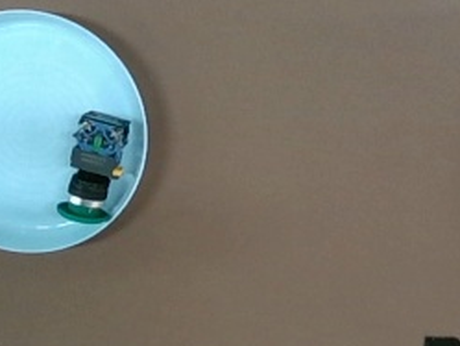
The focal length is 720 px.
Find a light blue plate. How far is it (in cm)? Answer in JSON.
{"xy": [2, 91], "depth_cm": 54.5}
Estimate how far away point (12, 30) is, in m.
0.538
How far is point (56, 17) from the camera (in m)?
0.522
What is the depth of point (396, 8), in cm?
52.7
